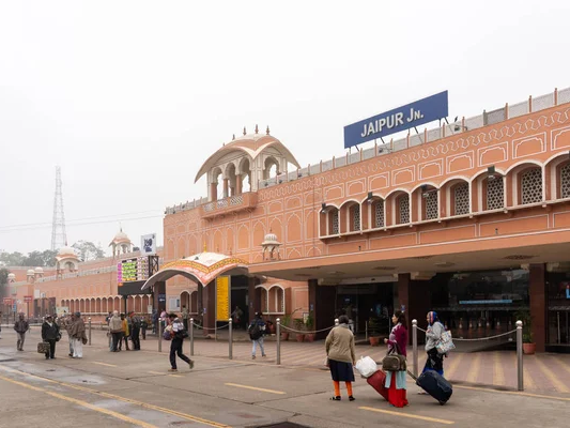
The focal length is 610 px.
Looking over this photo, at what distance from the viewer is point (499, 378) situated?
14.4 m

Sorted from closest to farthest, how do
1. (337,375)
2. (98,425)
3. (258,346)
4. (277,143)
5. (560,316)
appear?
(98,425)
(337,375)
(560,316)
(258,346)
(277,143)

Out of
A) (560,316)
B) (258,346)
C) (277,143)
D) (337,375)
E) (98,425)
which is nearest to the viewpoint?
(98,425)

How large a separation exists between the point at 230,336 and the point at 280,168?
1899 centimetres

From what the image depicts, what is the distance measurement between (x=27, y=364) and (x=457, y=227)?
16359 millimetres

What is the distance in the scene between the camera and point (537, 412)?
396 inches

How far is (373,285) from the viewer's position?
30404 millimetres

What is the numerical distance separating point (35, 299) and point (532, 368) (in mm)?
71525

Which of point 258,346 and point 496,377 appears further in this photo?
point 258,346

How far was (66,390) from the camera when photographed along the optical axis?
1371 centimetres

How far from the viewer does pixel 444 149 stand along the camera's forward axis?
24.2 metres

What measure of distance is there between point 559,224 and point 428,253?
189 inches

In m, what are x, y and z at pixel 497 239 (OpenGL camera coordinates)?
(6.23, -0.74, -17.65)

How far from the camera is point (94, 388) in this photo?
1383 cm

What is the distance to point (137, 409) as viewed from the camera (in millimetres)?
10985

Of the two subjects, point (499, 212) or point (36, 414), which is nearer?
point (36, 414)

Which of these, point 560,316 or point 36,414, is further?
point 560,316

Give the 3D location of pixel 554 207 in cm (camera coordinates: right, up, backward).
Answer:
(916, 24, -2047)

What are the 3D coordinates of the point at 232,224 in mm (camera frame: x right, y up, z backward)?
(-3225, -625, -37321)

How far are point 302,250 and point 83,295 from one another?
40411 mm

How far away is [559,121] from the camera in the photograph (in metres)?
20.4

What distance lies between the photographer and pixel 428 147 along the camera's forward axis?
2484 centimetres

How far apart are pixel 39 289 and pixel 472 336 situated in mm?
64111
